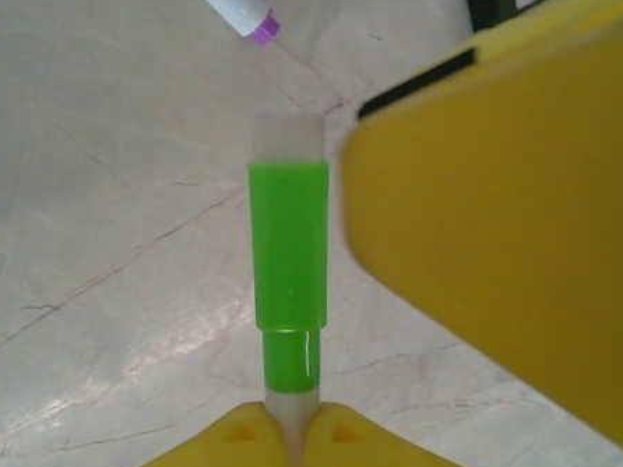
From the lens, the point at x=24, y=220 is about 12.4 cm away.
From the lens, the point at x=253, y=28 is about 13.4 cm away.
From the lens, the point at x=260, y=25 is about 13.5 cm away.
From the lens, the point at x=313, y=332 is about 8.1 cm away.
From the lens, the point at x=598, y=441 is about 30.7 cm away.
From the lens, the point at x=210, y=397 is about 16.2 cm away.
